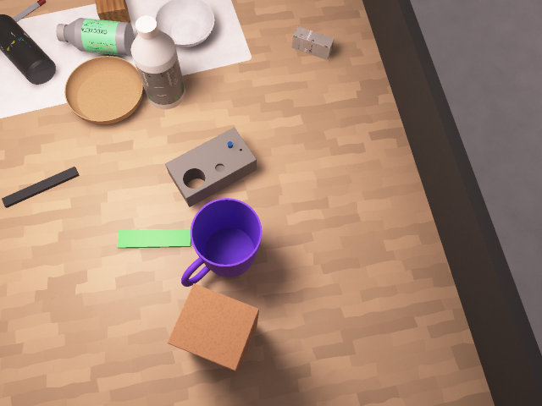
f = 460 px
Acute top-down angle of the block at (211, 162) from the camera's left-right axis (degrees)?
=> 32
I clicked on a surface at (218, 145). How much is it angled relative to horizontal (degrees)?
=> 0
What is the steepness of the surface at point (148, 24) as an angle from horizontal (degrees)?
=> 0
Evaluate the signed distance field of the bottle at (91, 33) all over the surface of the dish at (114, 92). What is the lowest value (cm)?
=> 1
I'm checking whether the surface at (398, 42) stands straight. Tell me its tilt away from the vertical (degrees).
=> 0
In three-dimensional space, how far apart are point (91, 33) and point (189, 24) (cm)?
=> 18
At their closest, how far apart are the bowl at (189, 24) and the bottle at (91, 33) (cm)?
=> 4
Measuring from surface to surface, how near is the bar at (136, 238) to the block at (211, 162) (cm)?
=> 4
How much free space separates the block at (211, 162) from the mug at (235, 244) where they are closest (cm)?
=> 5
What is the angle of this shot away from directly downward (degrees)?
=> 21
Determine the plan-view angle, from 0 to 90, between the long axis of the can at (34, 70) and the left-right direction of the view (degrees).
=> 46
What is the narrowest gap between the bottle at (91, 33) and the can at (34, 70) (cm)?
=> 3
